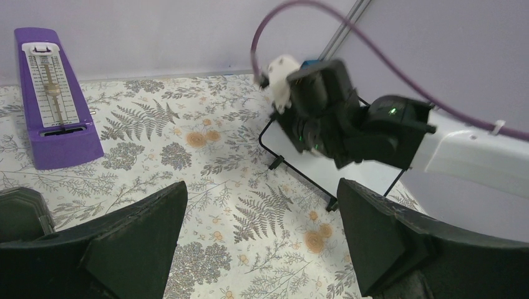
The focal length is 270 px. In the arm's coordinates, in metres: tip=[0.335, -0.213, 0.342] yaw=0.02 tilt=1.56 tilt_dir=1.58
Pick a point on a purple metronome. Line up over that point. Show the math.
Purple metronome: pixel (65, 142)
Spot straight below the gripper: (175, 297)
Gap right in the picture: about -0.204 m
Gap up in the picture: about 0.176 m
Picture right, in the arm's axes = (cos(yaw), sin(yaw)) = (cos(0.02), sin(0.02)) = (1.000, 0.020)
Picture up, in the arm's axes = (-sin(yaw), cos(yaw)) = (-0.020, 1.000)
Move = gap right * picture right + gap up * picture up = -0.204 * (1.000, 0.020) + 0.176 * (-0.020, 1.000) = (-0.208, 0.172) m
Goal = tip + move = (0.335, -0.213) + (-0.208, 0.172) = (0.127, -0.041) m
Distance to move = sqrt((-0.208)^2 + 0.172^2) = 0.270 m
Lined up already (within 0.02 m)? 0.270 >= 0.02, so no
